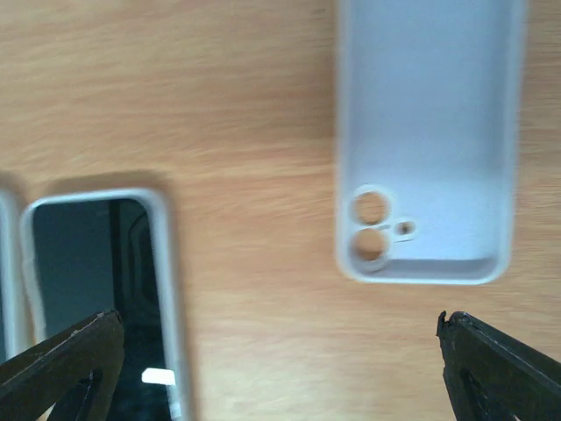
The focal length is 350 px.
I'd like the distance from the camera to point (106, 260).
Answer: About 171 millimetres
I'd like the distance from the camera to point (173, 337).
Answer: About 169 millimetres
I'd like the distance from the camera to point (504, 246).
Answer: About 158 millimetres
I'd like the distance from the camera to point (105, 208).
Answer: About 169 millimetres
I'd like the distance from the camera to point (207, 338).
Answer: About 181 millimetres
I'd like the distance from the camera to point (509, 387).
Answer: About 66 millimetres
